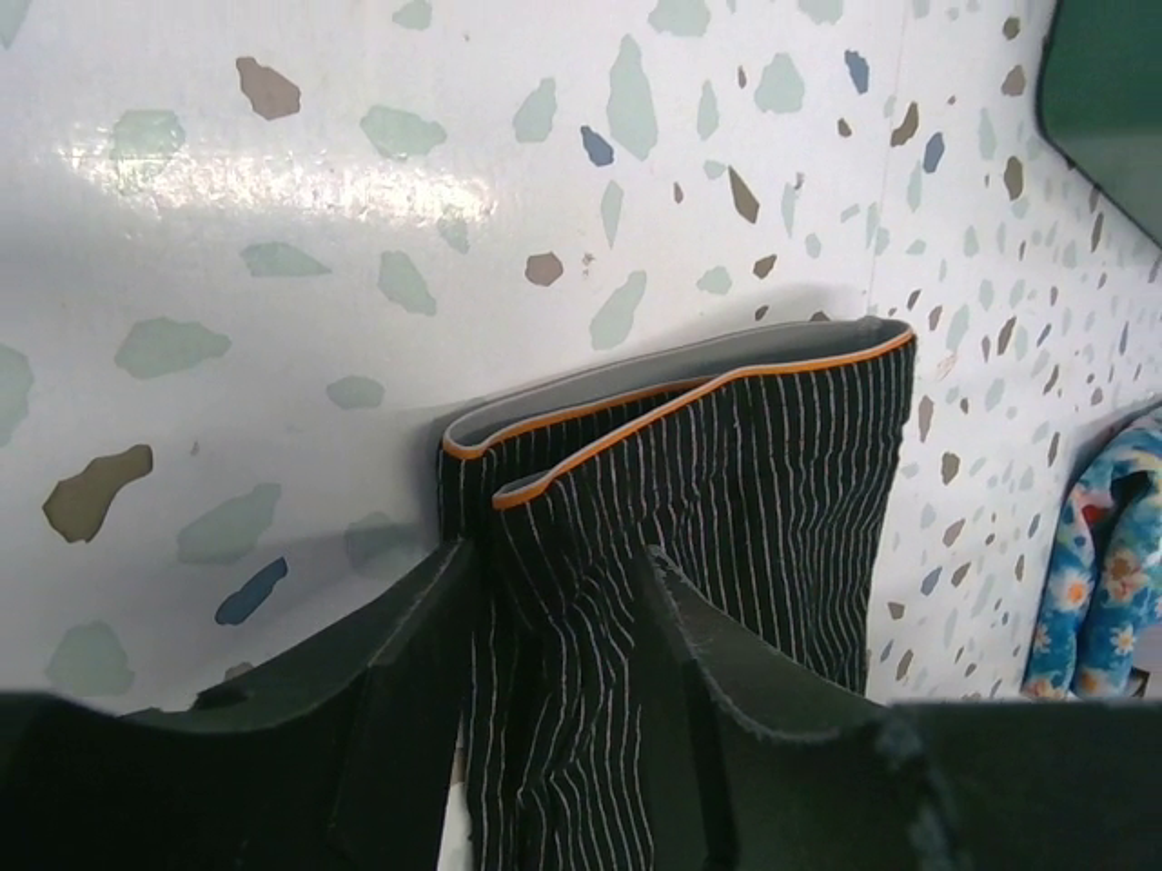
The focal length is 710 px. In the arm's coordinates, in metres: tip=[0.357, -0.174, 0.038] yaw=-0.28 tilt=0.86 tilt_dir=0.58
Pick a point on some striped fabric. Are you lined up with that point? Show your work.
Striped fabric: at (752, 470)
Where the gripper would land, going straight down: (542, 552)
Gap right in the image ~ 0.068 m
Gap up in the image ~ 0.007 m
Image right, in the arm's axes = (cos(yaw), sin(yaw)) = (cos(-0.28), sin(-0.28)) = (0.961, -0.276)
Image up, in the arm's axes = (-sin(yaw), cos(yaw)) = (0.276, 0.961)
Move = gap right * image right + gap up * image up = 0.068 * (0.961, -0.276) + 0.007 * (0.276, 0.961) = (0.067, -0.012) m
Goal = tip + move = (0.357, -0.174) + (0.067, -0.012) = (0.424, -0.186) m
Length of the move = sqrt(0.067**2 + (-0.012)**2) = 0.068 m
Lined up (within 0.02 m)? 0.068 >= 0.02, so no
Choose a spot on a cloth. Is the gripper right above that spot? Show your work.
Cloth: at (1102, 588)
Where the gripper would land, going straight down: (542, 552)
Gap right in the image ~ 0.417 m
Gap up in the image ~ -0.128 m
Image right, in the arm's axes = (cos(yaw), sin(yaw)) = (cos(-0.28), sin(-0.28)) = (0.961, -0.276)
Image up, in the arm's axes = (-sin(yaw), cos(yaw)) = (0.276, 0.961)
Move = gap right * image right + gap up * image up = 0.417 * (0.961, -0.276) + (-0.128) * (0.276, 0.961) = (0.365, -0.238) m
Goal = tip + move = (0.357, -0.174) + (0.365, -0.238) = (0.722, -0.412) m
Length of the move = sqrt(0.365**2 + (-0.238)**2) = 0.436 m
Lined up (within 0.02 m)? 0.436 >= 0.02, so no
